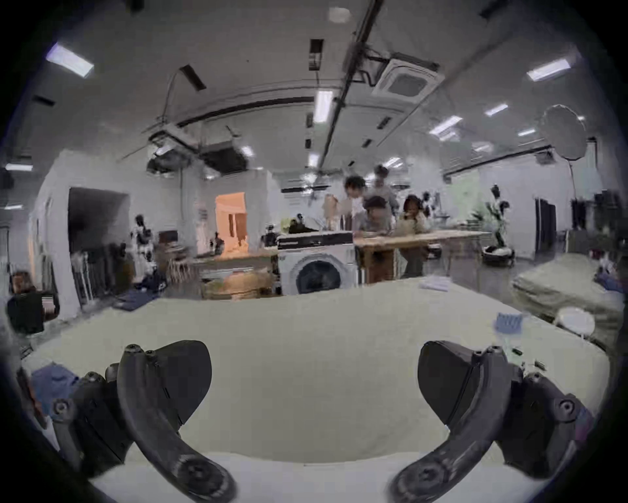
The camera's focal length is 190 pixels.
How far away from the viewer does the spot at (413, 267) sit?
Its depth is about 203.7 cm.
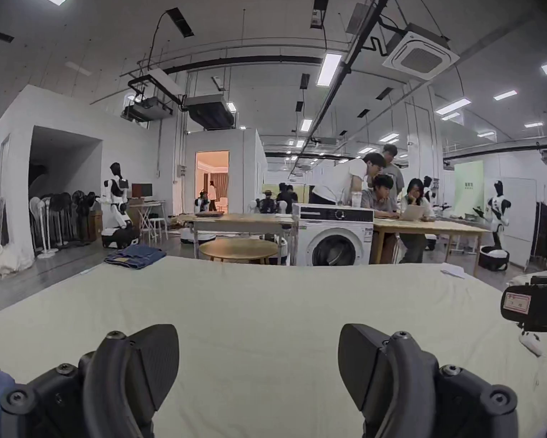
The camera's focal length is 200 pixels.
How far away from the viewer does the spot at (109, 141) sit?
Its depth is about 356.5 cm.
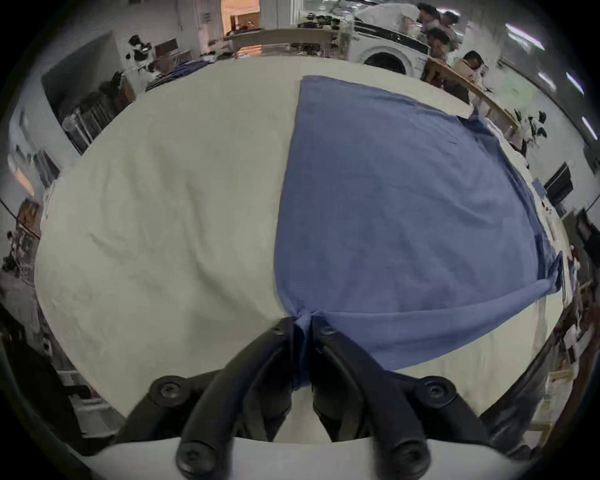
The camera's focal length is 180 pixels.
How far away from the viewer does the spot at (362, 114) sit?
Its depth is about 20.3 cm.
